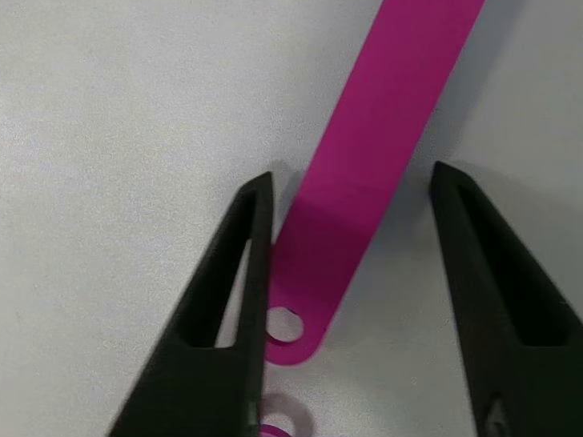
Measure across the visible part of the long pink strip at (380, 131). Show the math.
Real size ≈ 2.2 cm
Edge pixels: (334, 109), (414, 147)
Size in pixels = √((414 − 334)² + (147 − 109)²) = 89 px
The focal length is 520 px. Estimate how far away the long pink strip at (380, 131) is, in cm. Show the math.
Distance = focal length × real size ÷ size in pixels = 520 × 2.2 ÷ 89 = 12.9 cm
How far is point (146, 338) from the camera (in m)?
0.139
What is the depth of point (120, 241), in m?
0.138
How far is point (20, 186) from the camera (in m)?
0.139
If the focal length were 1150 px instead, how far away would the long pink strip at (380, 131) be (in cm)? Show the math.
Distance = focal length × real size ÷ size in pixels = 1150 × 2.2 ÷ 89 = 28.4 cm
